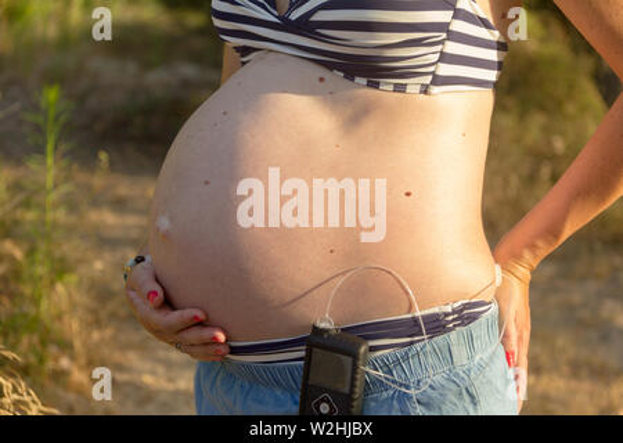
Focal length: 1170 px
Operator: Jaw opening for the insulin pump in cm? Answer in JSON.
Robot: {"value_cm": 5.9}
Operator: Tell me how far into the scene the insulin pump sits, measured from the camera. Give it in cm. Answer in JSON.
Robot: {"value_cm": 111.4}
